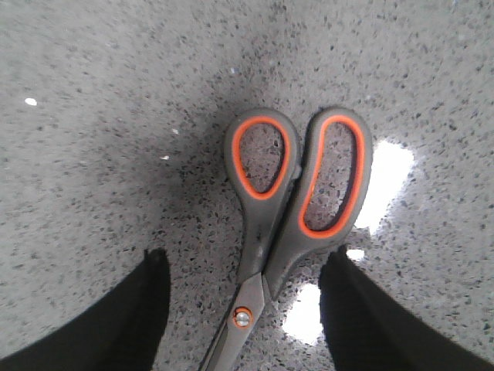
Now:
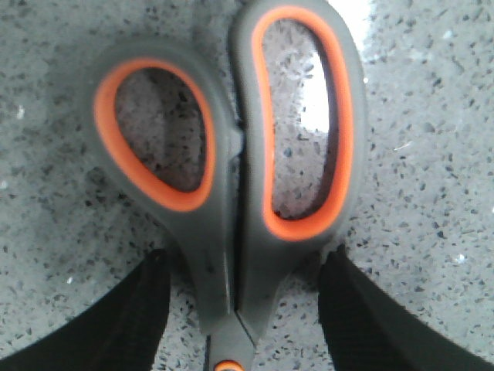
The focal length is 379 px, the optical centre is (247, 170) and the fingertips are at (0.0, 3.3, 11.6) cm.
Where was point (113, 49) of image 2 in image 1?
[252, 110]
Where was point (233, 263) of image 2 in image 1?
[271, 241]
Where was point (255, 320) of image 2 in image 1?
[272, 282]
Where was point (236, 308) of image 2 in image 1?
[263, 272]
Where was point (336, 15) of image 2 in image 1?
[367, 127]
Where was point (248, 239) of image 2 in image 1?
[285, 228]
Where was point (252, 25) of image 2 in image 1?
[323, 119]
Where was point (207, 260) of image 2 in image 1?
[258, 231]
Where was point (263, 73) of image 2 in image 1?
[322, 143]
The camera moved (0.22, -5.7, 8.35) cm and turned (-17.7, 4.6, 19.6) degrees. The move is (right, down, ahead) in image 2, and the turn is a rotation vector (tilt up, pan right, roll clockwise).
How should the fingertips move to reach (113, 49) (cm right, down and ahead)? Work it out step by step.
Match in image 1: (252, 110)
Lens distortion: small
Without the rotation = (252, 110) rotated by (17.7, -4.6, -19.6) degrees = (177, -11)
Shift in x = 177 − 113 = 64 px
Pixels from centre = 177 − 247 = -70 px
Depth = (focal length × move right − pixels from centre × move ahead) / shift = (379 × 0.22 − (-70) × 8.35) / 64 = (83.38 − (-584.5)) / 64 = 667.88 / 64 = 10.4 cm
Right of the camera = (x − centre x) × depth / focal length = (113 − 247) × 10.4 / 379 = -3.7 cm
Down from the camera = (y − centre y) × depth / focal length = (49 − 170) × 10.4 / 379 = -3.3 cm
Offset = (right, down, depth) − fingertips = (-3.7, -3.3, 10.4) − (0.0, 3.3, 11.6) = (-3.7, -6.6, -1.2) cm
Between the fingers? no
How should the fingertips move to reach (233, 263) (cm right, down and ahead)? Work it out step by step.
Match in image 1: (271, 241)
Lens distortion: small
Without the rotation = (271, 241) rotated by (17.7, -4.6, -19.6) degrees = (243, 118)
Shift in y = 118 − 263 = -145 px
Pixels from centre = 118 − 170 = -52 px
Depth = (focal length × move down − pixels from centre × move ahead) / shift = (379 × (-5.7) − (-52) × 8.35) / (-145) = (-2160.3 − (-434.2)) / (-145) = -1726.1 / (-145) = 11.9 cm
Right of the camera = (x − centre x) × depth / focal length = (233 − 247) × 11.9 / 379 = -0.4 cm
Down from the camera = (y − centre y) × depth / focal length = (263 − 170) × 11.9 / 379 = 2.9 cm
Offset = (right, down, depth) − fingertips = (-0.4, 2.9, 11.9) − (0.0, 3.3, 11.6) = (-0.4, -0.4, 0.3) cm
Between the fingers? yes
